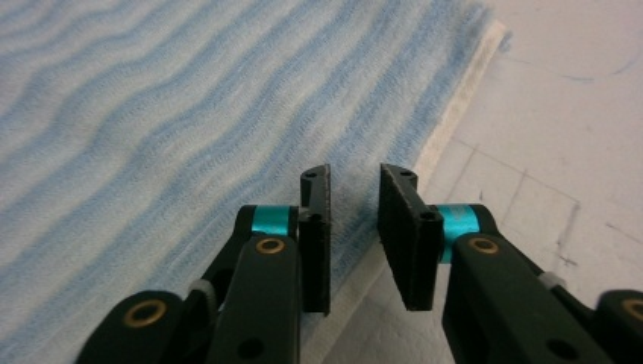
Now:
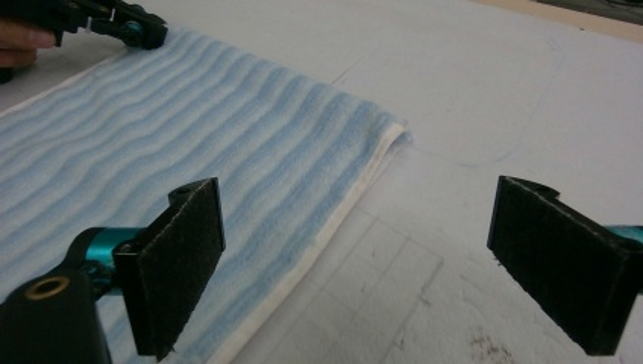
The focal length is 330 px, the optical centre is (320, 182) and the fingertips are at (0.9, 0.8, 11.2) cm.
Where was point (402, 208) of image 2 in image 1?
[510, 134]
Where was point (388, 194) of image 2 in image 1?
[485, 117]
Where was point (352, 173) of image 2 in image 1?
[443, 87]
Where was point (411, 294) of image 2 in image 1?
[546, 251]
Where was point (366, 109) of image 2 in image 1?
[448, 0]
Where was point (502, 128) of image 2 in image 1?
[614, 31]
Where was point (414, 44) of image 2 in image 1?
out of view
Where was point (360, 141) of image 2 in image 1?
[444, 44]
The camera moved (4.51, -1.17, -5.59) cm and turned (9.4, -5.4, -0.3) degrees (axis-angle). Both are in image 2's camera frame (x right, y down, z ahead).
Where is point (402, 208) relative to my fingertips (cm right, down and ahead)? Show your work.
Same point in image 1: (510, 134)
Lens distortion: small
Without the rotation = (510, 134) rotated by (-9.4, 5.4, 0.3) degrees = (552, 188)
Shift in x = 552 - 402 = 150 px
Pixels from centre = 552 - 320 = 232 px
Depth = (focal length * move right - pixels from centre * move ahead) / shift = (330 * 4.51 - 232 * (-5.59)) / 150 = (1488.3 - (-1296.88)) / 150 = 2785.18 / 150 = 18.6 cm
Right of the camera = (x - centre x) * depth / focal length = (402 - 320) * 18.6 / 330 = 4.6 cm
Down from the camera = (y - centre y) * depth / focal length = (208 - 182) * 18.6 / 330 = 1.5 cm
Offset = (right, down, depth) - fingertips = (4.6, 1.5, 18.6) - (0.9, 0.8, 11.2) = (3.7, 0.7, 7.4) cm
Between the fingers? no
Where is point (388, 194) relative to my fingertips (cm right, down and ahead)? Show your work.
Same point in image 1: (485, 117)
Lens distortion: small
Without the rotation = (485, 117) rotated by (-9.4, 5.4, 0.3) degrees = (523, 171)
Shift in x = 523 - 388 = 135 px
Pixels from centre = 523 - 320 = 203 px
Depth = (focal length * move right - pixels from centre * move ahead) / shift = (330 * 4.51 - 203 * (-5.59)) / 135 = (1488.3 - (-1134.77)) / 135 = 2623.07 / 135 = 19.4 cm
Right of the camera = (x - centre x) * depth / focal length = (388 - 320) * 19.4 / 330 = 4.0 cm
Down from the camera = (y - centre y) * depth / focal length = (194 - 182) * 19.4 / 330 = 0.7 cm
Offset = (right, down, depth) - fingertips = (4.0, 0.7, 19.4) - (0.9, 0.8, 11.2) = (3.1, -0.1, 8.2) cm
Between the fingers? no
